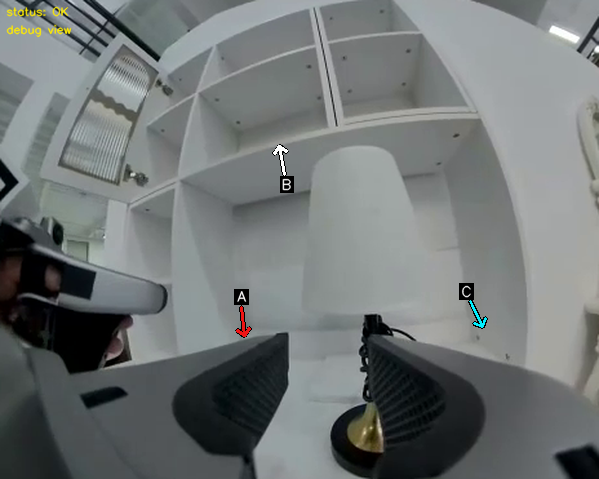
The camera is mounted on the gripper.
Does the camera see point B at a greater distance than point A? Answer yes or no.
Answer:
no
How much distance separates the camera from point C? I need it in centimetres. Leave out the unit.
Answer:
33.9
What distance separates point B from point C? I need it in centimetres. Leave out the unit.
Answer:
65.4
